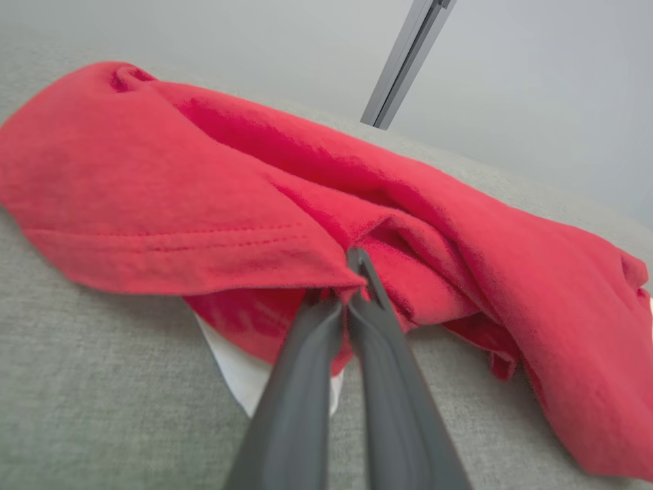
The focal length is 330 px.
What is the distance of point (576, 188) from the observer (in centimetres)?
75.3

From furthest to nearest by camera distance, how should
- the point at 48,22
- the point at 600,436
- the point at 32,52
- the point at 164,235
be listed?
1. the point at 48,22
2. the point at 32,52
3. the point at 600,436
4. the point at 164,235

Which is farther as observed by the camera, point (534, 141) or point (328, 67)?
point (534, 141)

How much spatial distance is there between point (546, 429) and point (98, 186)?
198 mm

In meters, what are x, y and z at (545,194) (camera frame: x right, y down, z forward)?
(0.238, -0.055, 0.341)

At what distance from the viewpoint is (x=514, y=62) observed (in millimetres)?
558

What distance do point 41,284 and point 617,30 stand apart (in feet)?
2.703

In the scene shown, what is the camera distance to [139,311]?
122 millimetres

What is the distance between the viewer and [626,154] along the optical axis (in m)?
0.689

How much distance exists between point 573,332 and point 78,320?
174 millimetres

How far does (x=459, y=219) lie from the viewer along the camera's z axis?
0.389 feet

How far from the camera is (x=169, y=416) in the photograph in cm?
10.4

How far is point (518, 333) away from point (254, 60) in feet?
1.853

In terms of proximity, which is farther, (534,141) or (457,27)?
(534,141)

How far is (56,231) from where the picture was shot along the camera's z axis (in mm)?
110

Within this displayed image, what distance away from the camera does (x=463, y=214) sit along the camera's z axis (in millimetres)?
120

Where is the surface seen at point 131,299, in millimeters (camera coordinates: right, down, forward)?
(-69, 19, 124)

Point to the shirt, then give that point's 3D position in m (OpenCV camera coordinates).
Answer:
(191, 177), at (-0.039, -0.020, 0.100)
